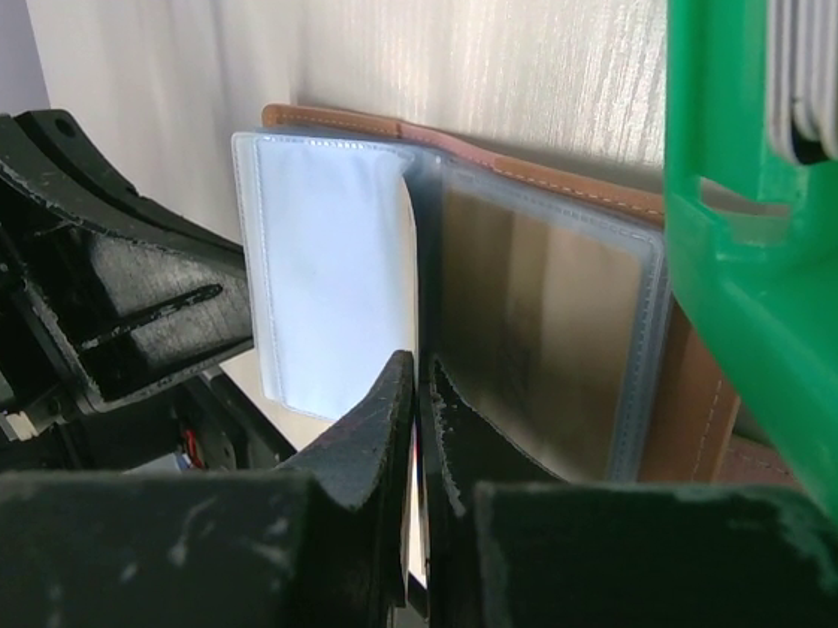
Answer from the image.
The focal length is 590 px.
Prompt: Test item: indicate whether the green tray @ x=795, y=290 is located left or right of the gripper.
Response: right

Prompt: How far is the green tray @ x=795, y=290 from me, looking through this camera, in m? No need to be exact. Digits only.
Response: 0.06

